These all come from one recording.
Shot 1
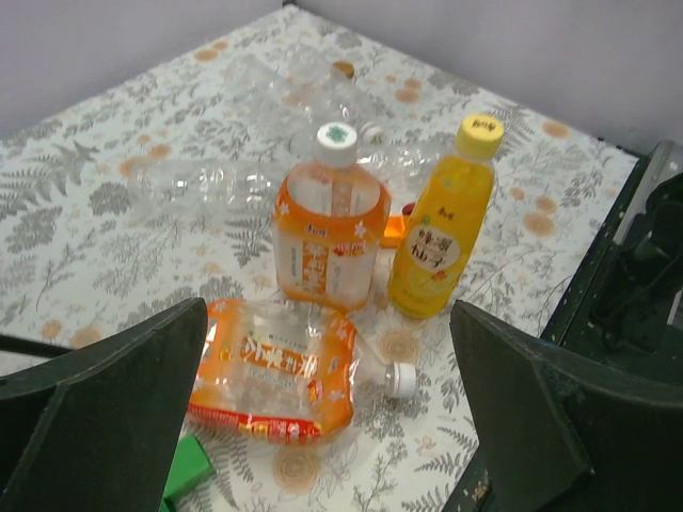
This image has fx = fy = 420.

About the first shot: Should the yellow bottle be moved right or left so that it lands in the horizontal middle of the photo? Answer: left
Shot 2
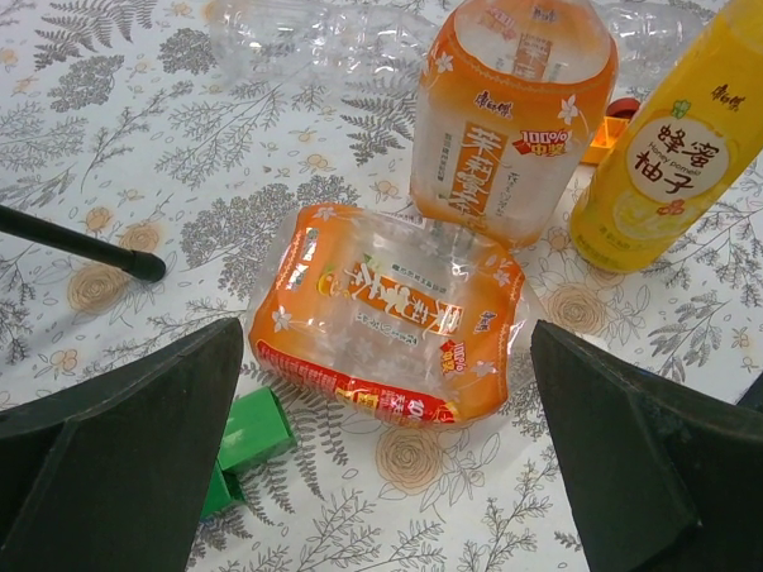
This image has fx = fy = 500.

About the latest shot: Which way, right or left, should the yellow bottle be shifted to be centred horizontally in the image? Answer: left
